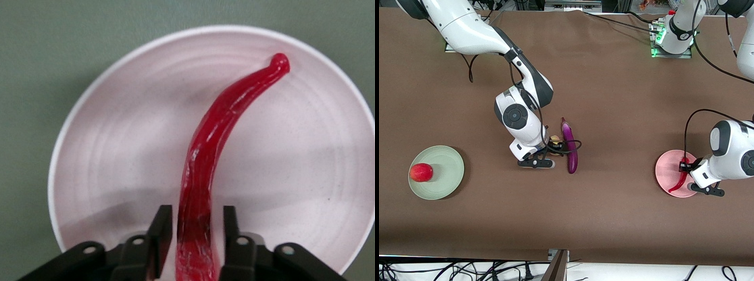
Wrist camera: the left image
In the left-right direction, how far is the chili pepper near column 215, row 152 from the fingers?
1.1 centimeters right
